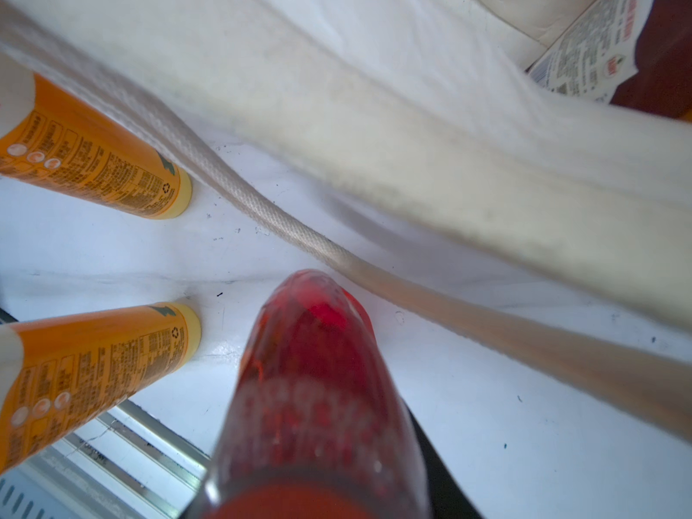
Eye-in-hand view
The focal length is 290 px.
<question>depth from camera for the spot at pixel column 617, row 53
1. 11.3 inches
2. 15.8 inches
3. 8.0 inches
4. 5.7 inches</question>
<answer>4</answer>
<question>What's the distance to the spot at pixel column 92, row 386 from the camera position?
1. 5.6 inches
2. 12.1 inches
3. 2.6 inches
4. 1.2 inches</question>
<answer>1</answer>
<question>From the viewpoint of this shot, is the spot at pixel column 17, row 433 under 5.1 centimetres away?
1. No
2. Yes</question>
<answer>1</answer>
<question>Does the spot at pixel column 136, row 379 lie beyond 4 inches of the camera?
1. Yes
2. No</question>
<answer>1</answer>
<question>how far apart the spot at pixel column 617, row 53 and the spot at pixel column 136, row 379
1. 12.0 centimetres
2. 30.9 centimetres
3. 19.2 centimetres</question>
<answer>2</answer>
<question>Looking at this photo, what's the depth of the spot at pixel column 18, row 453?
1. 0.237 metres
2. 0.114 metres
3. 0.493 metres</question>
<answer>2</answer>
